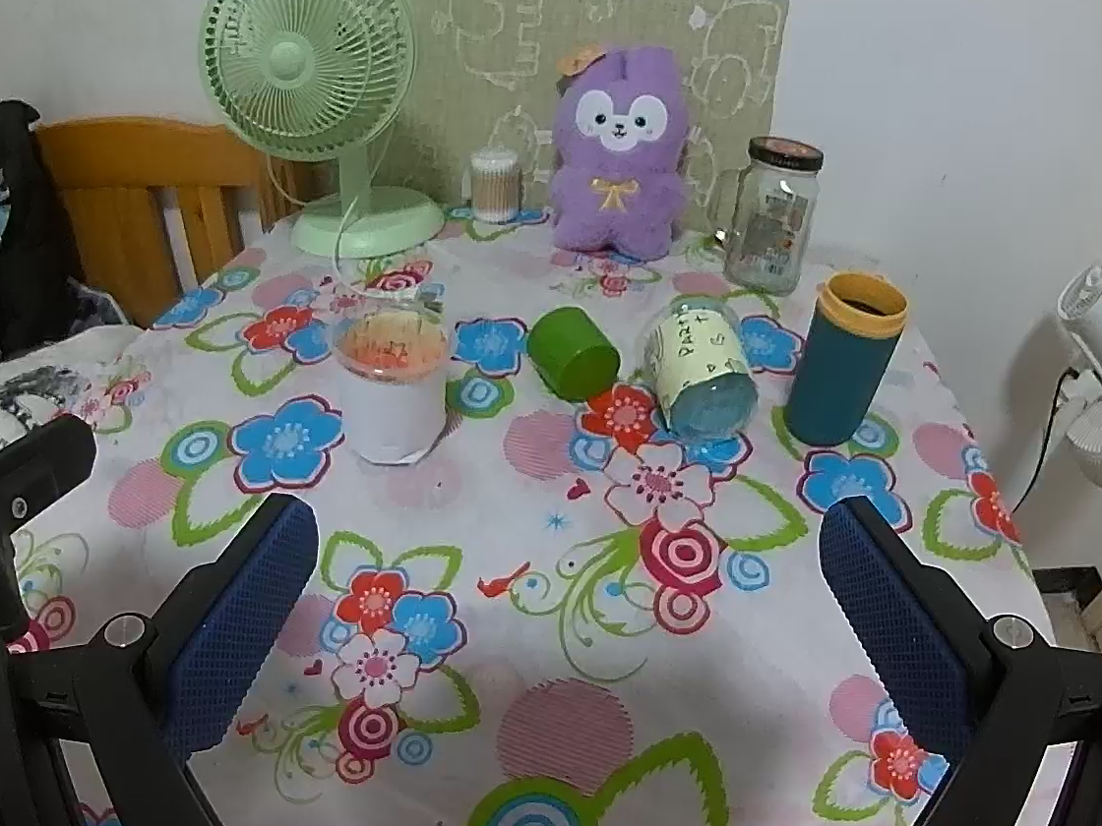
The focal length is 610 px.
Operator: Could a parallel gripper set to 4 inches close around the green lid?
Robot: Yes.
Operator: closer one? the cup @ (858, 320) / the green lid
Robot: The cup.
